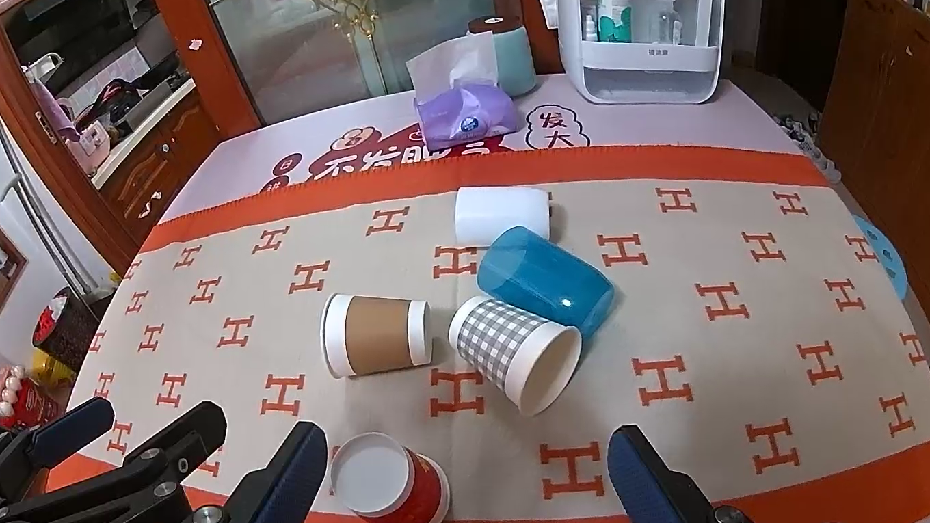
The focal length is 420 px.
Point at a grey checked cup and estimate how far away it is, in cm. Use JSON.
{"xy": [509, 348], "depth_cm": 30.1}
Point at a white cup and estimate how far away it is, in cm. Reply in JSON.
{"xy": [502, 214], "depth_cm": 40.7}
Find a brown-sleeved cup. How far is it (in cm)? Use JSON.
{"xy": [377, 335], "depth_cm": 34.0}
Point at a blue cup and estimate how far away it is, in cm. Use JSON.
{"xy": [545, 282], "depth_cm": 34.2}
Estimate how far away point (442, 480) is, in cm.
30.7
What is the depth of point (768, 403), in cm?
29.5
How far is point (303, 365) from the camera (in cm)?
40.2
